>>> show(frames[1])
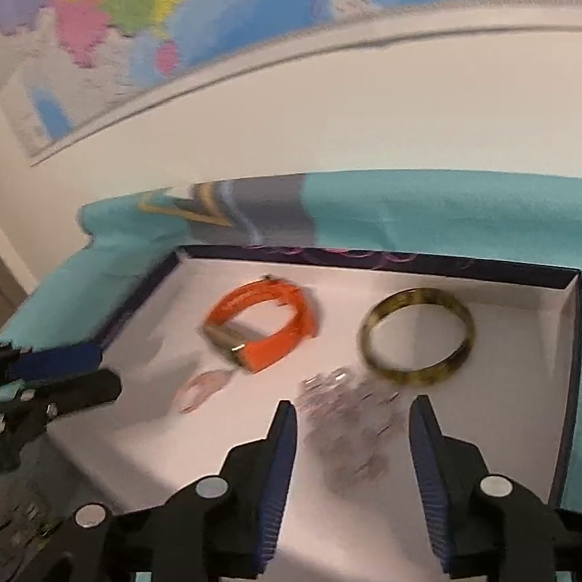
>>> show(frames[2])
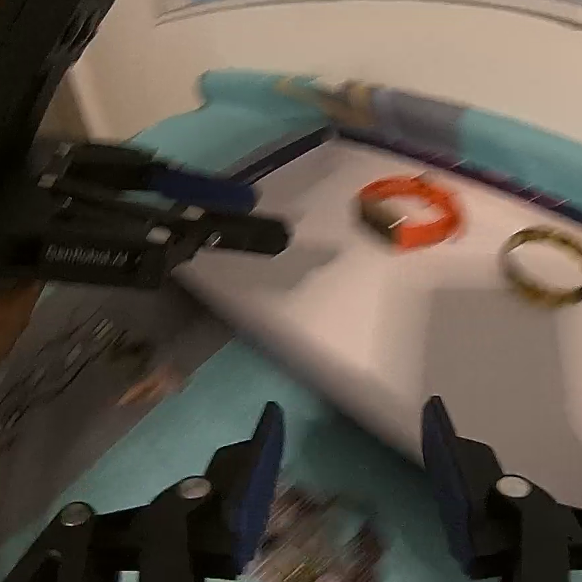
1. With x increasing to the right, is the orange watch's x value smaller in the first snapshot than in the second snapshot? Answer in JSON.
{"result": "yes"}
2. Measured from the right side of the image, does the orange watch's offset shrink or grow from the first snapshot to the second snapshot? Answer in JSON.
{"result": "shrink"}
